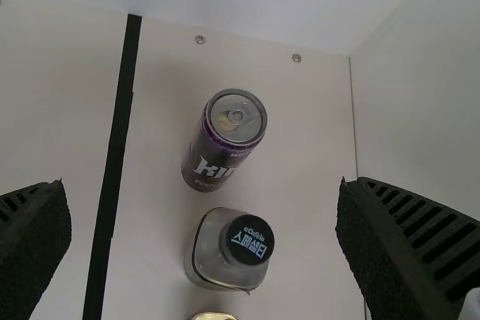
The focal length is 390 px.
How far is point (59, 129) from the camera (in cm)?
44.8
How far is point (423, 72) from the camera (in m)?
0.431
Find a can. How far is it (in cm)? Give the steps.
Pixel: (232, 126)
Opposite edges: (196, 130), (250, 152)
Apparent size = sqrt((250 - 196)^2 + (152 - 130)^2) = 58 px
Physical size: about 5.4 cm
Depth = focal length * physical size / apparent size = 390 * 5.4 / 58 = 36.3 cm
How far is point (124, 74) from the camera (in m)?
0.490
